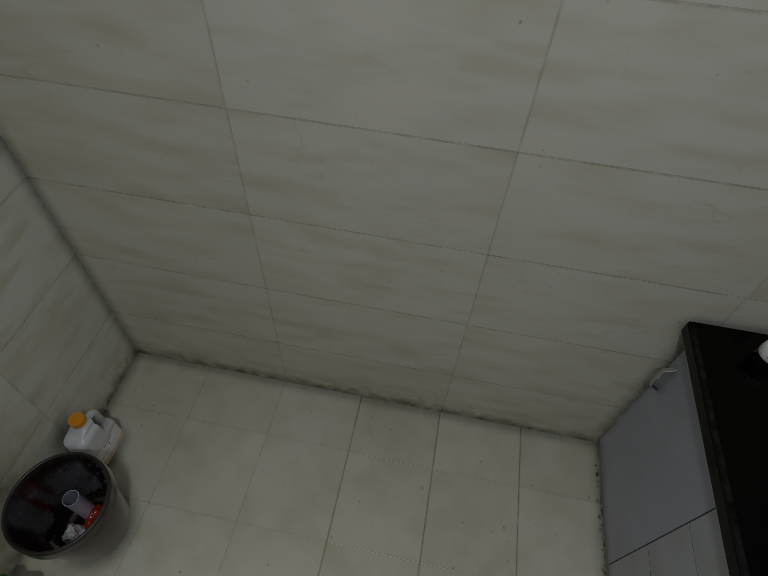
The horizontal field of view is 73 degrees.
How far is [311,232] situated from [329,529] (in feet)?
3.237

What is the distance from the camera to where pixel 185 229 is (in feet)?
4.594

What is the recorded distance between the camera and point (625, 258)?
1178mm

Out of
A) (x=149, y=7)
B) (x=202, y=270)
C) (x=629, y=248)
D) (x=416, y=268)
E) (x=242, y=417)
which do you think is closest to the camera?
(x=149, y=7)

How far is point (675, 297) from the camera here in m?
1.243

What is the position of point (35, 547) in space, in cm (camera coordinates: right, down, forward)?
(-96.0, 71.5, 143.1)

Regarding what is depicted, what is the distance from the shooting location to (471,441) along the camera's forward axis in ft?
6.151

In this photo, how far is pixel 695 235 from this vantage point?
3.578ft

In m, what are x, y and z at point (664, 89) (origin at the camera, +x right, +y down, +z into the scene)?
(0.470, -0.333, 0.870)

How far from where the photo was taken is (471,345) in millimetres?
1565

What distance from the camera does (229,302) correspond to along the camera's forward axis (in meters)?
1.639

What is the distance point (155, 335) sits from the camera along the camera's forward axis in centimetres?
190.9

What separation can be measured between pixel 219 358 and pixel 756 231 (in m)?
1.686

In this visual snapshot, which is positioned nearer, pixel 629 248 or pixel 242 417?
pixel 629 248

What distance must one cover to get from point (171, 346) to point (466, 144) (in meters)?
1.427

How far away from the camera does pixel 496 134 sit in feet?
3.270

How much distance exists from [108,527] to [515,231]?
1.395 meters

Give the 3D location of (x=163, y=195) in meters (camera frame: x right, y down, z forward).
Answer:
(-0.557, -0.234, 1.312)

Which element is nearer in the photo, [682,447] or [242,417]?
[682,447]

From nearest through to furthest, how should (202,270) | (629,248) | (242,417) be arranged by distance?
(629,248) → (202,270) → (242,417)

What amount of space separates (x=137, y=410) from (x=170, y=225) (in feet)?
2.808

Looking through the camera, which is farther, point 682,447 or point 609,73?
point 682,447

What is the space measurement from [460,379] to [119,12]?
1.346 metres
